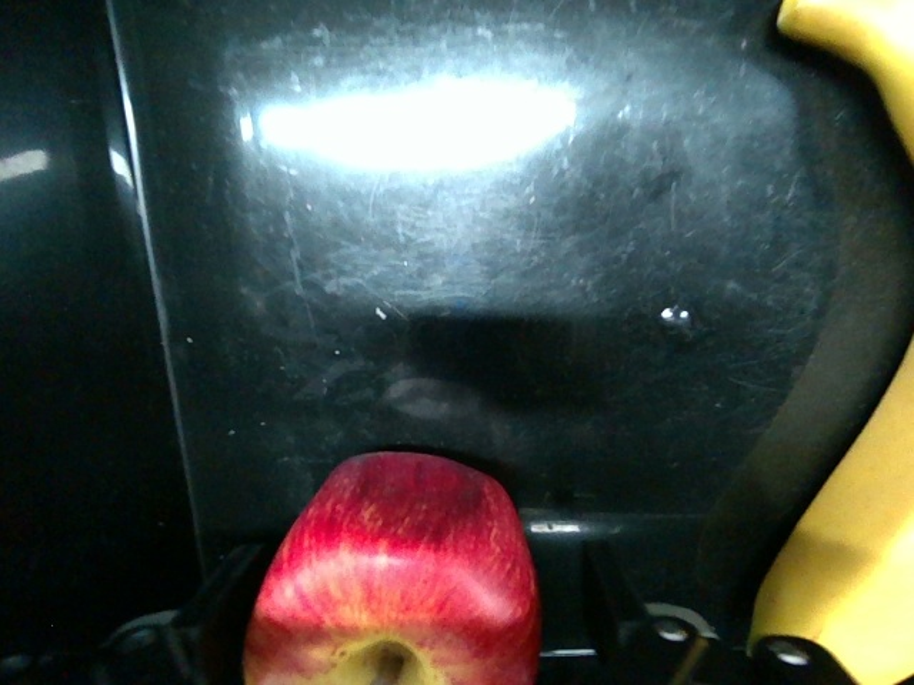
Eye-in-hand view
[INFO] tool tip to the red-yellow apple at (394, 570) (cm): 6.0
